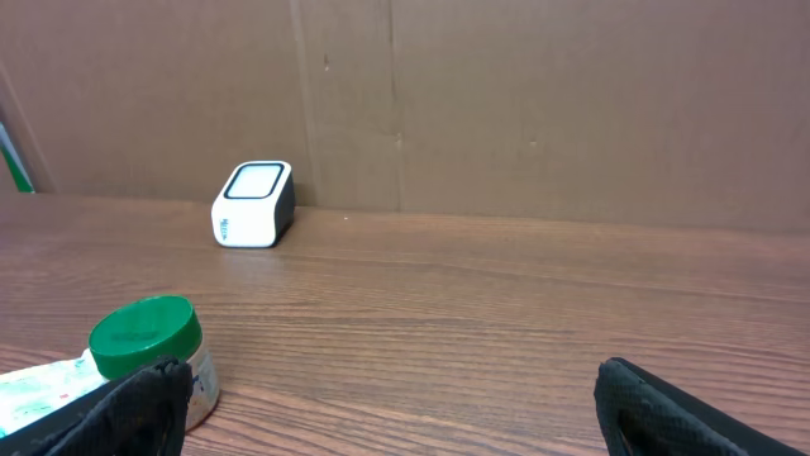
**Question:** If I wanted my jaws lined up with the jar @ (149, 329), how far would I slide sideways in cm?
**Answer:** 17.3 cm to the left.

**Question:** gripper pushed 9.6 cm where it points... still short of the jar @ (149, 329)?
**Answer:** Yes.

